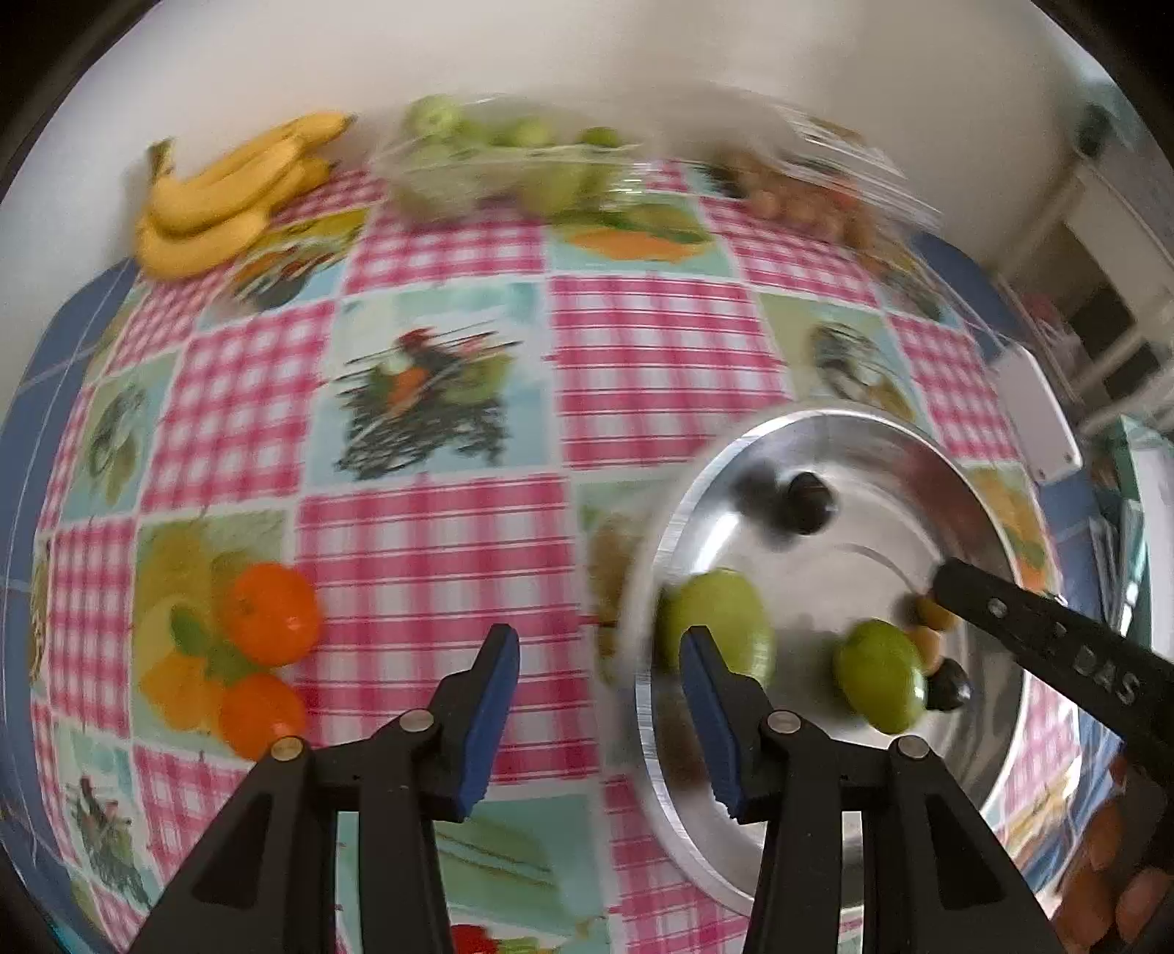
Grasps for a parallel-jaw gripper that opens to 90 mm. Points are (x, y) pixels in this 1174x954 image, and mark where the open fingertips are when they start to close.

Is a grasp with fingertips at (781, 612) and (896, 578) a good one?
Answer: No

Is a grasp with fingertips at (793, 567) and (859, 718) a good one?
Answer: No

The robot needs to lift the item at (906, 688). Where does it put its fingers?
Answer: [[835, 608], [891, 747]]

